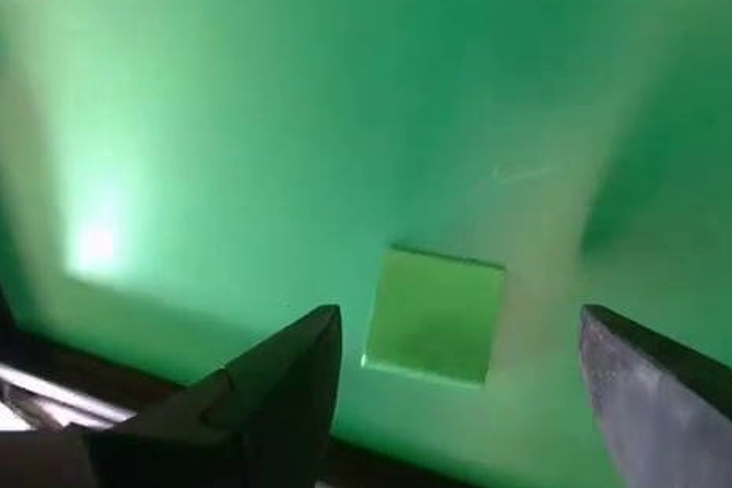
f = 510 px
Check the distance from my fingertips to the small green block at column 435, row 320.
1.7 centimeters.
